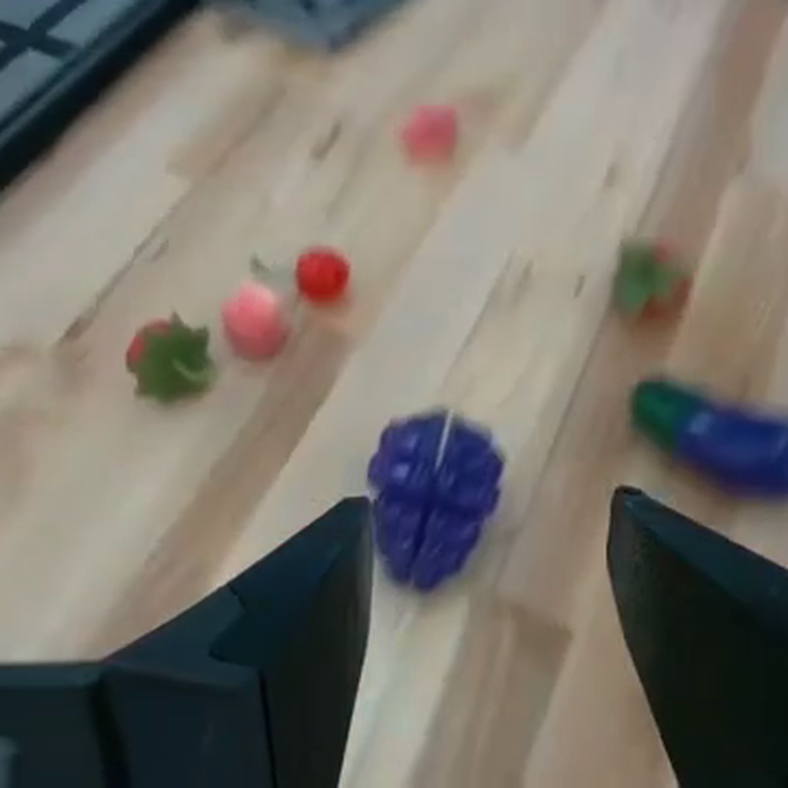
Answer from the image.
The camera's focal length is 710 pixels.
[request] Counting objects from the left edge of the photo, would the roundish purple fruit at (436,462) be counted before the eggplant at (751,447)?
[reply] Yes.
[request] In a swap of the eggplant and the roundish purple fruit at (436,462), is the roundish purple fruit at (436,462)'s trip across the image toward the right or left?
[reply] Right.
